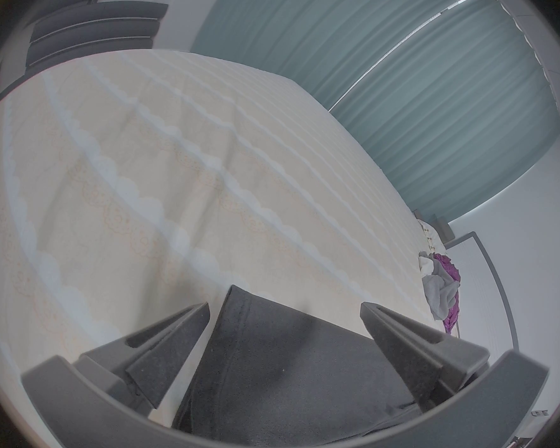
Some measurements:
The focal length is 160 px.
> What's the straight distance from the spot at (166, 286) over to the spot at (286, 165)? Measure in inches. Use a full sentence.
The segment joining the spot at (166, 286) and the spot at (286, 165) has a length of 8.2 inches.
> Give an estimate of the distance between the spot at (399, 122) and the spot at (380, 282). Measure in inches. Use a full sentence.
Going straight from the spot at (399, 122) to the spot at (380, 282) covers 57.0 inches.
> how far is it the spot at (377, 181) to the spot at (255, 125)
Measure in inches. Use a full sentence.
A string stretched from the spot at (377, 181) to the spot at (255, 125) would measure 24.4 inches.
